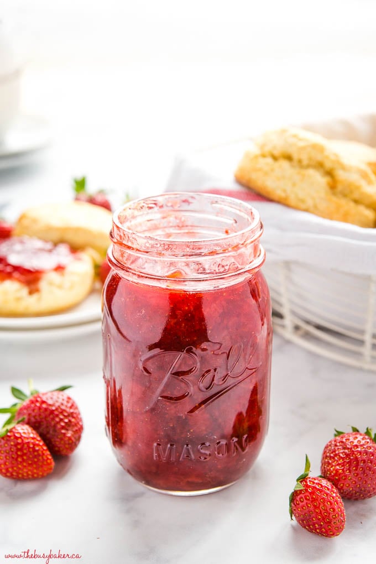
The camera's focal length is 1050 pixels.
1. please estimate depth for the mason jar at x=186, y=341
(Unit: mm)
In this image, the depth of the mason jar at x=186, y=341 is roughly 463 millimeters.
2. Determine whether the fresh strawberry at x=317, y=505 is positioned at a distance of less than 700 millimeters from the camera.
Yes.
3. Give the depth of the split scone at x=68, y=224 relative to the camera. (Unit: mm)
From the viewpoint of this photo, the split scone at x=68, y=224 is 689 millimeters away.
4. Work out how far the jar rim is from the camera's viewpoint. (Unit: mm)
In camera coordinates, the jar rim has a depth of 457 millimeters.
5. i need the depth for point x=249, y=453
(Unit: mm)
Point x=249, y=453 has a depth from the camera of 497 millimeters.
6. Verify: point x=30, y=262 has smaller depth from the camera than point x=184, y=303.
No.
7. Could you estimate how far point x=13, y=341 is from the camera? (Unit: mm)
Relative to the camera, point x=13, y=341 sits at a depth of 612 millimeters.
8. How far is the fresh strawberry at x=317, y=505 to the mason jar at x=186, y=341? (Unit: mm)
The fresh strawberry at x=317, y=505 and the mason jar at x=186, y=341 are 93 millimeters apart.
